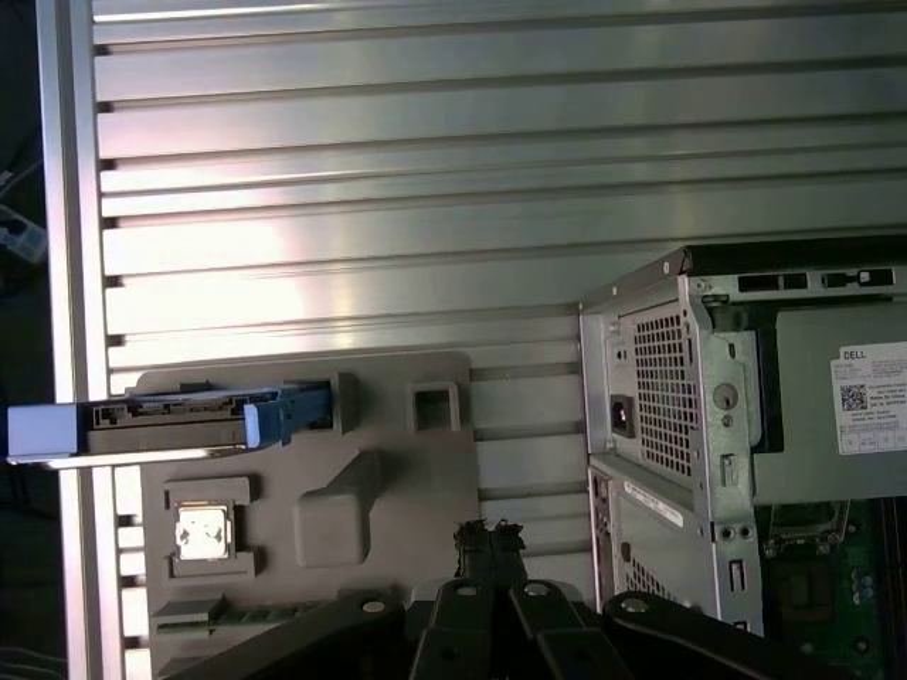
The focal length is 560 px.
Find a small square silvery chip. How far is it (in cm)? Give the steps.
Position in the image: (203, 524)
Opposite edges: (203, 505), (203, 558)
Size in the image = 558 - 505 = 53 px
True size ≈ 3.4 cm
Depth = focal length · true size / size in the image = 560 · 3.4 / 53 = 35.9 cm
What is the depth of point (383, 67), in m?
0.380
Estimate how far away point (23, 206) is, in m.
1.181
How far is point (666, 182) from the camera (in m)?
0.381
